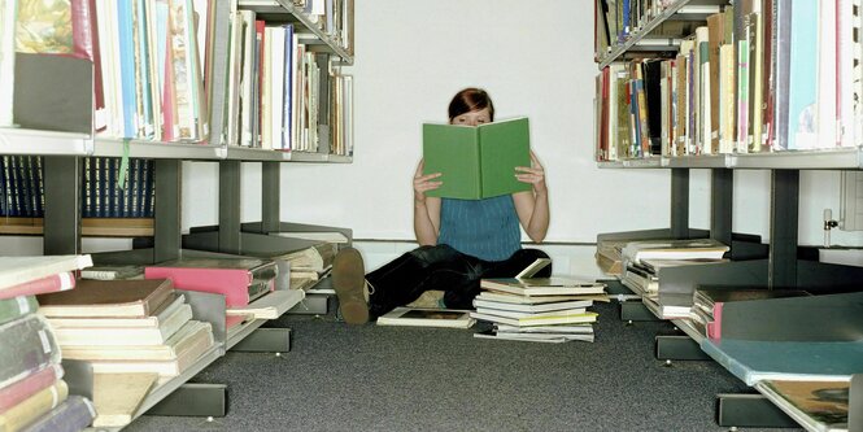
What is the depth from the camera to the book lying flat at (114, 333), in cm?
153.4
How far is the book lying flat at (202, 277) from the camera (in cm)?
221.7
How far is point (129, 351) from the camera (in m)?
1.566
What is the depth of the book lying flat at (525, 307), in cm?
296.7
